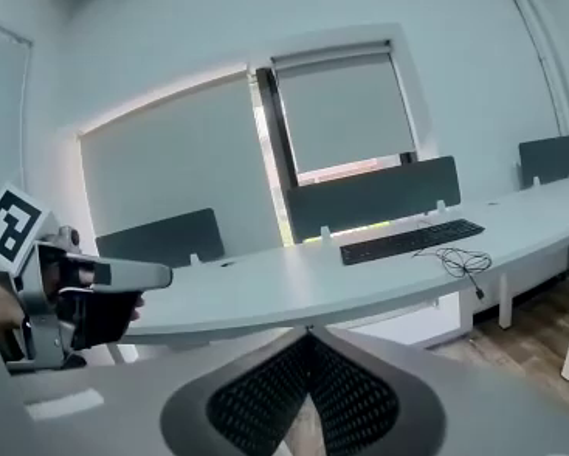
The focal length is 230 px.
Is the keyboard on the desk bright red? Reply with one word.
Black
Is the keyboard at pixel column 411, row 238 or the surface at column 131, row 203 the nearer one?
The keyboard at pixel column 411, row 238.
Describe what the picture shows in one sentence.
A wide-angle view of a white office desk with a keyboard and its cable on it, dark divider panels behind, windows with blinds down, and gripper parts in the foreground and at the left.
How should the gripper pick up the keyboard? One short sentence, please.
Grip it by its edges and lift gently so the keys aren't pressed and the cord doesn't snag.
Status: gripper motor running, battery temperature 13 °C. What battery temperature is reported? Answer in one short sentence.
The battery temperature is reported as 13 °C.
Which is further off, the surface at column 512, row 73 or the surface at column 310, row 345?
The surface at column 512, row 73.
